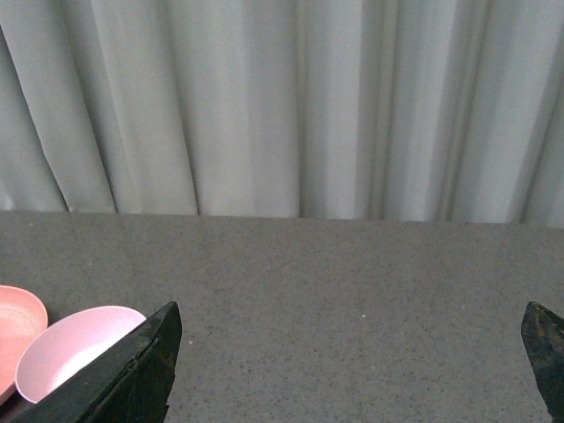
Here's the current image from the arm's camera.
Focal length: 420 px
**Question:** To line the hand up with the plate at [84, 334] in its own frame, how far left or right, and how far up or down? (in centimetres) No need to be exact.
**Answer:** left 25 cm; down 26 cm

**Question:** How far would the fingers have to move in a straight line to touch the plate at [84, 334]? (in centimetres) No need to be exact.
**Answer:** about 43 cm

